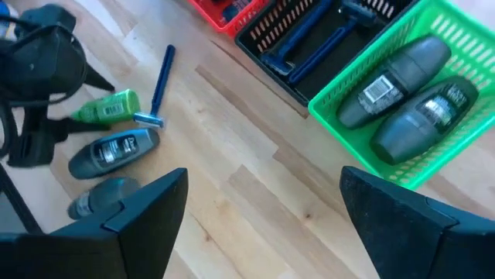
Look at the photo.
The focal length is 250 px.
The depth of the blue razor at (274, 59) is 29 cm.
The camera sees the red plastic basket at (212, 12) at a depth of 33 cm.
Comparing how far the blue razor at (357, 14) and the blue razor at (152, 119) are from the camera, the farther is the blue razor at (152, 119).
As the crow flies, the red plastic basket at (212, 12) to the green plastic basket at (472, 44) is 28 cm.
